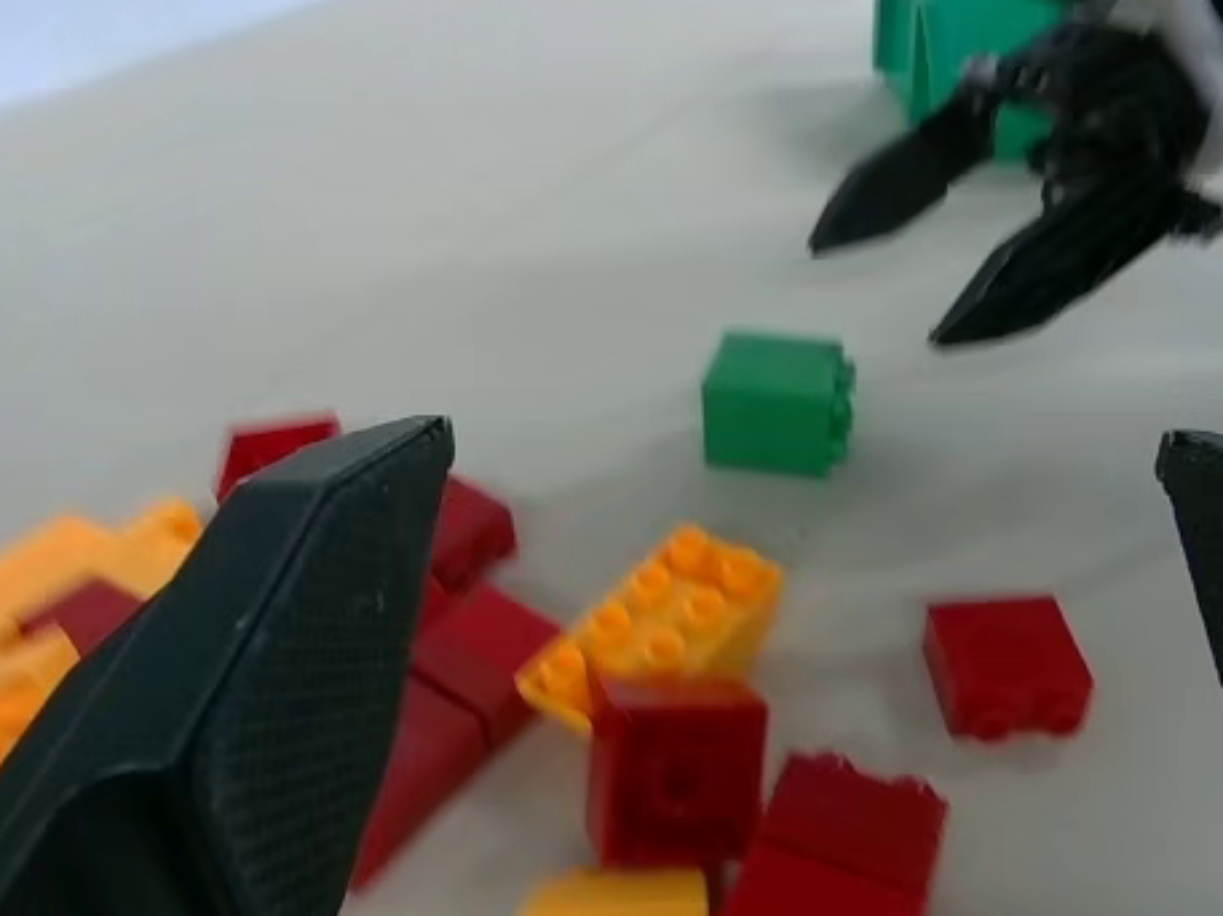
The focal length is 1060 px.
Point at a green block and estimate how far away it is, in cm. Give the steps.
Position in the image: (774, 389)
Edge pixels: (701, 396), (853, 412)
Apparent size = √((853 - 701)² + (412 - 396)²) = 153 px
Actual size ≈ 4.4 cm
Distance from the camera = focal length × actual size / apparent size = 1060 × 4.4 / 153 = 30.5 cm
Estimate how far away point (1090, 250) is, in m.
0.283
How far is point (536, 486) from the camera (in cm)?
30.5
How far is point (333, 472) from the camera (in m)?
0.078
